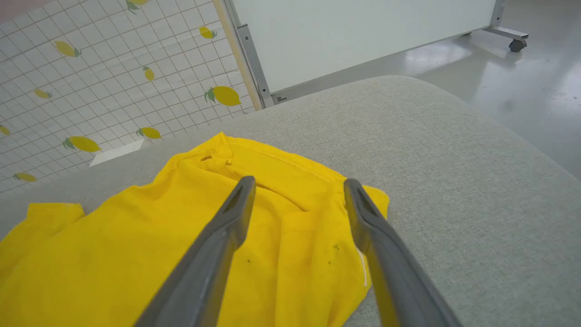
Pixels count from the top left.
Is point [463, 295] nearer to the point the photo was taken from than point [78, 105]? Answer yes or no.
yes
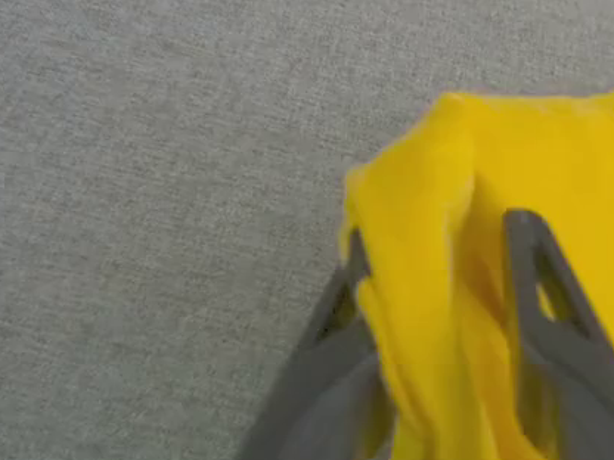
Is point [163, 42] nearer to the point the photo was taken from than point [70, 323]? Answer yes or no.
no
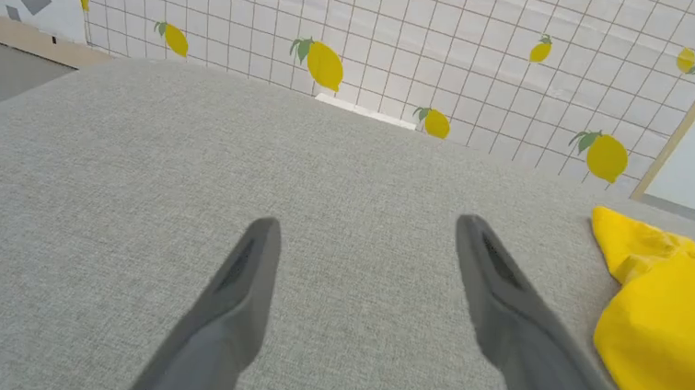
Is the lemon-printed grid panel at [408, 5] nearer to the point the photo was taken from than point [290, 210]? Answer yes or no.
no
